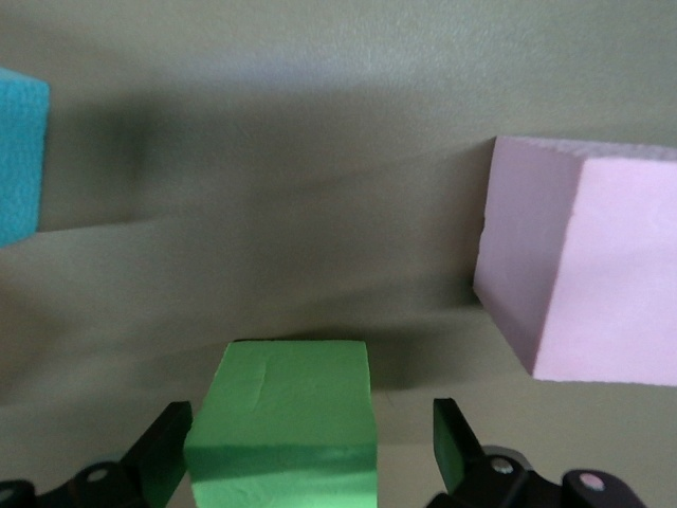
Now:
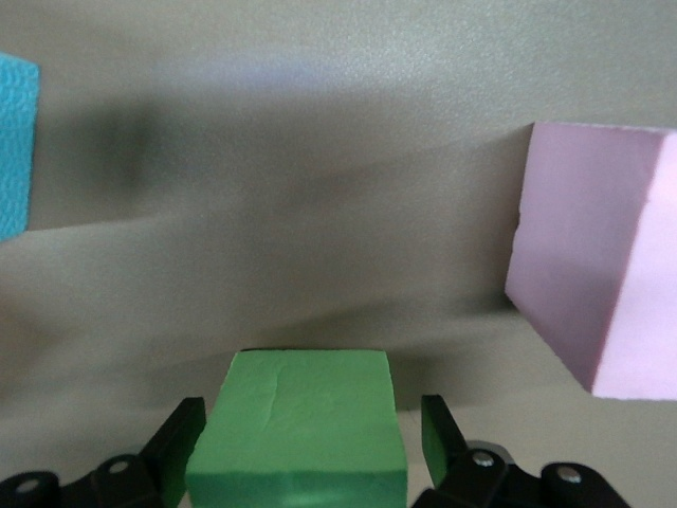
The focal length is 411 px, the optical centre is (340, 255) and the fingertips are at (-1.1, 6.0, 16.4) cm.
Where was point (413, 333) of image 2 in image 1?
[390, 325]
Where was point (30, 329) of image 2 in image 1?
[39, 321]
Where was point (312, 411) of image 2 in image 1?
[296, 394]
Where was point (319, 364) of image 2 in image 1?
[304, 353]
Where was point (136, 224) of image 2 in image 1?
[138, 226]
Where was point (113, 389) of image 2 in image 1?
[117, 376]
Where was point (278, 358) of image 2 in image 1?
[267, 347]
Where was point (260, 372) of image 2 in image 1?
[251, 360]
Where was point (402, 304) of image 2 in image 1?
[380, 299]
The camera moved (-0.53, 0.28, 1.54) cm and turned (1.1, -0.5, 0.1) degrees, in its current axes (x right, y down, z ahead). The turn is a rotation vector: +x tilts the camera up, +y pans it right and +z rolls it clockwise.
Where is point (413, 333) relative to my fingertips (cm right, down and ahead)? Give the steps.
In image 1: (390, 325)
Lens distortion: small
Corrected for the turn = (390, 325) rotated by (-1.1, 0.5, -0.1) degrees = (394, 333)
Parallax in x = 394 - 413 = -19 px
Pixels from centre = 394 - 340 = 54 px
Depth = (focal length * move right - pixels from centre * move ahead) / parallax = (411 * (-0.53) - 54 * 1.54) / (-19) = (-217.83 - 83.16) / (-19) = -300.99 / (-19) = 15.8 cm
Right of the camera = (x - centre x) * depth / focal length = (413 - 340) * 15.8 / 411 = 2.8 cm
Down from the camera = (y - centre y) * depth / focal length = (333 - 255) * 15.8 / 411 = 3.0 cm
Offset = (right, down, depth) - fingertips = (2.8, 3.0, 15.8) - (-1.1, 6.0, 16.4) = (3.9, -3.0, -0.6) cm
Between the fingers? no
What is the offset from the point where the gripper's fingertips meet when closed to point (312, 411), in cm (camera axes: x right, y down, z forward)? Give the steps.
In image 1: (296, 394)
Lens distortion: small
Corrected for the turn = (296, 394) rotated by (-1.1, 0.5, -0.1) degrees = (300, 403)
Parallax in x = 300 - 312 = -12 px
Pixels from centre = 300 - 340 = -40 px
Depth = (focal length * move right - pixels from centre * move ahead) / parallax = (411 * (-0.53) - (-40) * 1.54) / (-12) = (-217.83 - (-61.6)) / (-12) = -156.23 / (-12) = 13.0 cm
Right of the camera = (x - centre x) * depth / focal length = (312 - 340) * 13.0 / 411 = -0.9 cm
Down from the camera = (y - centre y) * depth / focal length = (411 - 255) * 13.0 / 411 = 4.9 cm
Offset = (right, down, depth) - fingertips = (-0.9, 4.9, 13.0) - (-1.1, 6.0, 16.4) = (0.2, -1.1, -3.4) cm
Between the fingers? maybe
